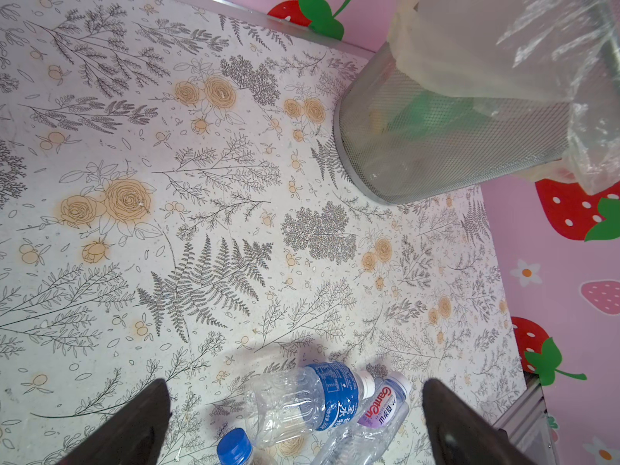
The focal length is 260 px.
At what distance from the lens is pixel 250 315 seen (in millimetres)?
305

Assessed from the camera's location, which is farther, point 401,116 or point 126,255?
point 401,116

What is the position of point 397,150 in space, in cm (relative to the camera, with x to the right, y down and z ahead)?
(11.3, -9.9, 34.6)

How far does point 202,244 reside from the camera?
0.290m

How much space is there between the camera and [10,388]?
0.195 metres

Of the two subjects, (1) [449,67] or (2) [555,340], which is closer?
(1) [449,67]

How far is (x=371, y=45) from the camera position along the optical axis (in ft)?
1.689

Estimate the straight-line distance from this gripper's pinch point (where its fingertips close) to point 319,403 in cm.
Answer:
21.0

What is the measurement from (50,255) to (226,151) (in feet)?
0.647

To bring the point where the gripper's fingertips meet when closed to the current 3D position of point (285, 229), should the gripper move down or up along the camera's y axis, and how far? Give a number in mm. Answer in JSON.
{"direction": "up", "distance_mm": 57}

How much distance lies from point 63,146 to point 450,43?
368mm

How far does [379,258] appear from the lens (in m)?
0.426

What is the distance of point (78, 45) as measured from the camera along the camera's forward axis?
0.263 meters

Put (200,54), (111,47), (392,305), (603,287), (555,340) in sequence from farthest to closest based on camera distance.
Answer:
(555,340) > (603,287) > (392,305) > (200,54) > (111,47)

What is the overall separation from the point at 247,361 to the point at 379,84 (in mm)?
354

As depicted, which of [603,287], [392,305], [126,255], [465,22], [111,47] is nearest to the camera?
[465,22]

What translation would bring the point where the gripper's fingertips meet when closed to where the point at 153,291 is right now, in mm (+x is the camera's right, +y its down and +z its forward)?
(-156, 3, 165)

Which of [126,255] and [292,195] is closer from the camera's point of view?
[126,255]

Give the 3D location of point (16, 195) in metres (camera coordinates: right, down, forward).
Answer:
(-0.257, -0.031, 0.219)

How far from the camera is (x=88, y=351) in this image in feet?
0.736

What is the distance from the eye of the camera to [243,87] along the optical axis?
352mm

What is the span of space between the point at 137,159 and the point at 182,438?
0.271 metres

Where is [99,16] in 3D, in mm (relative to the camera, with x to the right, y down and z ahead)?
(-226, -218, 278)

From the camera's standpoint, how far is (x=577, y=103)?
8.29 inches

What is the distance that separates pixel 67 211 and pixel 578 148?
18.17 inches

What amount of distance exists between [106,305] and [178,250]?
0.078 meters

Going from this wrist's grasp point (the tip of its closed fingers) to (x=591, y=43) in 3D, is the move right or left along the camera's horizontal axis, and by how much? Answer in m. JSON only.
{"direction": "right", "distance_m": 0.192}
